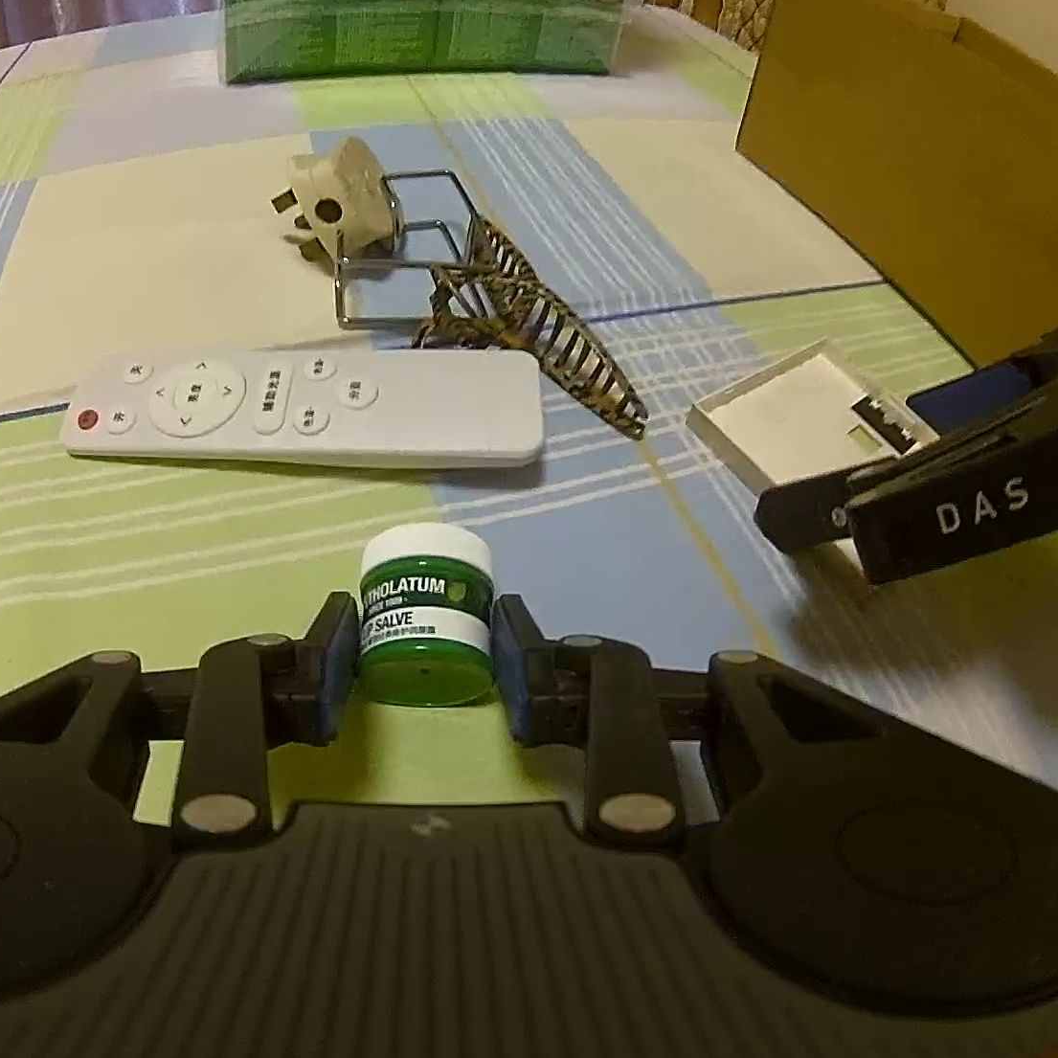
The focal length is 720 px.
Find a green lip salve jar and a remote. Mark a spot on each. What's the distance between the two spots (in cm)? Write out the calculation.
Green lip salve jar: at (427, 577), depth ≈ 14.4 cm
Remote: at (348, 409), depth ≈ 20.0 cm
Offset across the image ≈ 4.3 cm
Depth offset = 20.0 - 14.4 = 5.6 cm
Straight-line distance = √(offset across the image² + depth offset²) = √(4.3² + 5.6²) = 7.1 cm
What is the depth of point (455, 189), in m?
0.317
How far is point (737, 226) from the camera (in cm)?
32.2
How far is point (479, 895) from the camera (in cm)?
5.1
